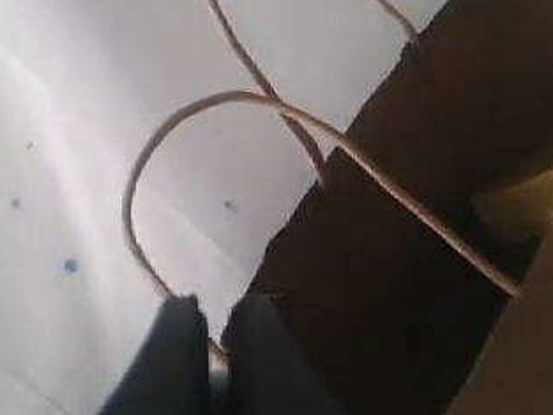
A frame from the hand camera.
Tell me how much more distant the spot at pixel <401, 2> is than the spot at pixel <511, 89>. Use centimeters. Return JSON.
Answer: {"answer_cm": 31.8}
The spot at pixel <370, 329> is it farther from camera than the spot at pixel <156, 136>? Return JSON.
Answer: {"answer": false}
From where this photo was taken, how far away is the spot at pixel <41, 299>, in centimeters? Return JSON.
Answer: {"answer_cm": 62.3}
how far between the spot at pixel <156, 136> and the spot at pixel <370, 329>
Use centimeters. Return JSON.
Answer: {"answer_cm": 33.0}
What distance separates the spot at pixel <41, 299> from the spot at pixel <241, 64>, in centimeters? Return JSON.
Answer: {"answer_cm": 22.3}
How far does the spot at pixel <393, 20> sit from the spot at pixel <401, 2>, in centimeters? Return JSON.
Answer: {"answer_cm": 1.5}
